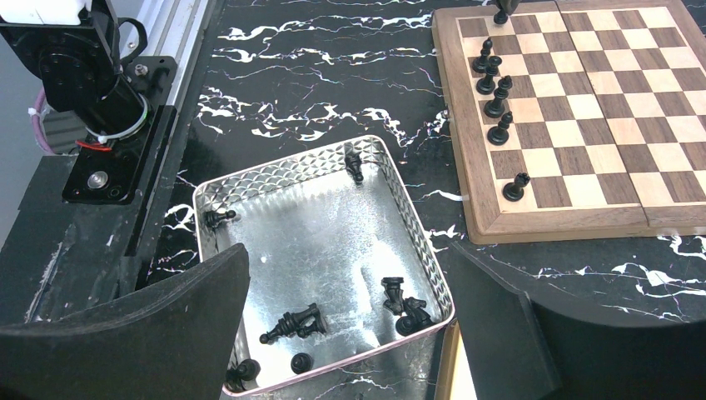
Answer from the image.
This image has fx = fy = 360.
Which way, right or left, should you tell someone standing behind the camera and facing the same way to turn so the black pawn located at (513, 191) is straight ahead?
Right

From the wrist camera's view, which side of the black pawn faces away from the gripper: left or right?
Right

